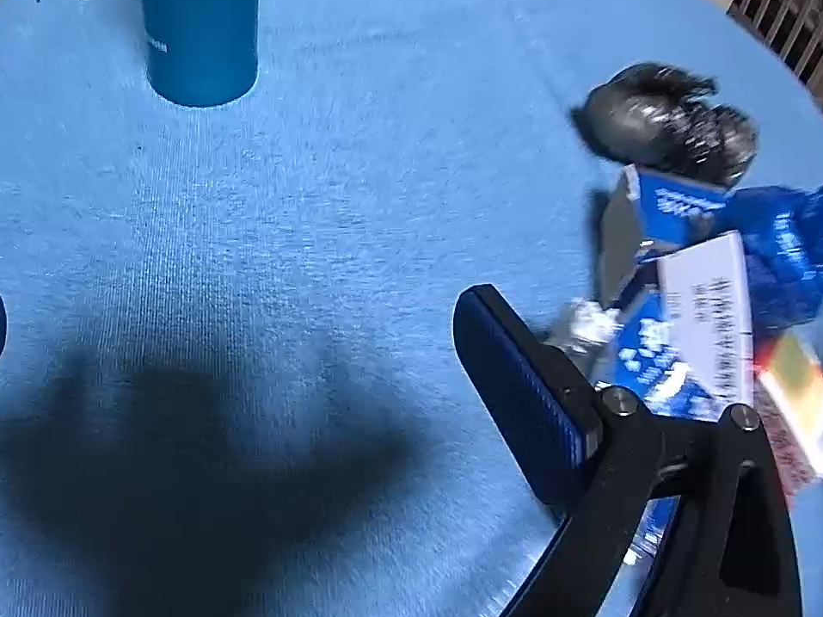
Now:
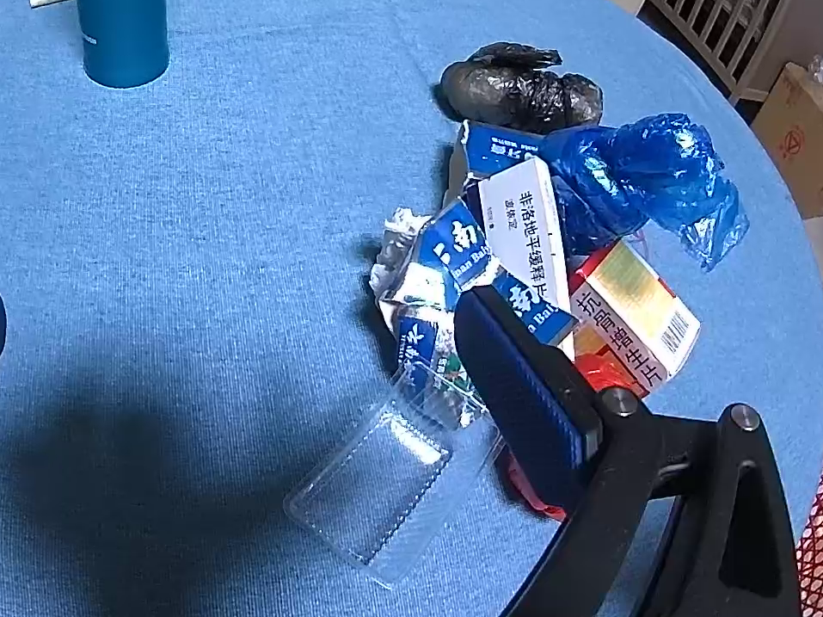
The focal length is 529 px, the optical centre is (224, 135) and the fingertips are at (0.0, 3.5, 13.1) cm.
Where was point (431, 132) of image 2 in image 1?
[578, 172]
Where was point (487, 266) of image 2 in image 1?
[672, 371]
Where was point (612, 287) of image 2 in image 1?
[780, 383]
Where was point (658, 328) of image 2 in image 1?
[813, 424]
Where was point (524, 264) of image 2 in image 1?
[709, 367]
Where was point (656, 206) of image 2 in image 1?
out of view
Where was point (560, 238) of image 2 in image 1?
[751, 336]
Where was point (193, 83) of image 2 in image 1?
[290, 101]
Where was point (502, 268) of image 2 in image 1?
[688, 375]
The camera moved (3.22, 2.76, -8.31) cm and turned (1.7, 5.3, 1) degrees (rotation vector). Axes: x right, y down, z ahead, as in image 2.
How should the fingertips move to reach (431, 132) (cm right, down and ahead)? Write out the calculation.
In image 1: (578, 172)
Lens distortion: too large to triangulate
Estimated depth ≈ 35.3 cm
Right of the camera ≈ 14.6 cm
Down from the camera ≈ -0.3 cm
From the fingertips = (right, down, depth) - fingertips = (14.6, -0.3, 35.3) - (0.0, 3.5, 13.1) = (14.6, -3.8, 22.2) cm
Is that point where the fingertips would close? no
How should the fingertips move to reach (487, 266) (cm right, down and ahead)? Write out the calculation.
In image 1: (672, 371)
Lens distortion: too large to triangulate
Estimated depth ≈ 22.2 cm
Right of the camera ≈ 12.4 cm
Down from the camera ≈ 6.2 cm
From the fingertips = (right, down, depth) - fingertips = (12.4, 6.2, 22.2) - (0.0, 3.5, 13.1) = (12.4, 2.7, 9.1) cm
Is that point where the fingertips would close? no
